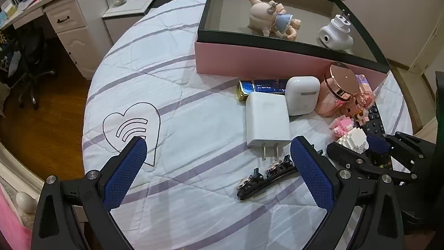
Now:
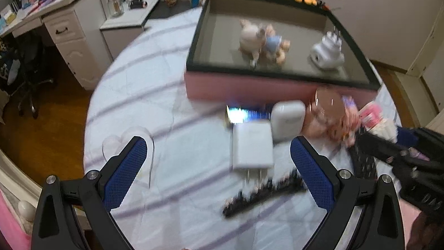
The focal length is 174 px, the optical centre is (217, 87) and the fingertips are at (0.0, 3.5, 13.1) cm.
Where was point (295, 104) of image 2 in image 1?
[310, 78]
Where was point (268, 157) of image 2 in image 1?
[284, 132]
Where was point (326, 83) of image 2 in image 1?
[338, 61]
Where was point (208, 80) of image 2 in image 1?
[219, 52]
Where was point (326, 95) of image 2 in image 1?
[340, 71]
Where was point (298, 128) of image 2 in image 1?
[313, 104]
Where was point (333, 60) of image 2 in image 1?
[342, 41]
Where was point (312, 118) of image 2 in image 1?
[326, 94]
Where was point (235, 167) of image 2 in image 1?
[250, 143]
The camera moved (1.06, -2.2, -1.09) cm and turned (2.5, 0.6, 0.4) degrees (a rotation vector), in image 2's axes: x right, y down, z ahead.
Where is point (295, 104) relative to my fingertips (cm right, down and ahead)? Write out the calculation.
Match in image 1: (310, 78)
Lens distortion: too large to triangulate
Depth by eye: about 17.8 cm
Right of the camera: about 8.7 cm
Down from the camera: about 1.9 cm
Offset = (right, down, depth) - fingertips = (8.7, 1.9, 17.8) - (0.0, 3.5, 13.1) = (8.7, -1.6, 4.7) cm
Between the fingers? no
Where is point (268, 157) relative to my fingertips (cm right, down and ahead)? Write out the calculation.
Match in image 1: (284, 132)
Lens distortion: too large to triangulate
Depth by eye: about 15.6 cm
Right of the camera: about 5.0 cm
Down from the camera: about 6.9 cm
Offset = (right, down, depth) - fingertips = (5.0, 6.9, 15.6) - (0.0, 3.5, 13.1) = (5.0, 3.4, 2.5) cm
Between the fingers? no
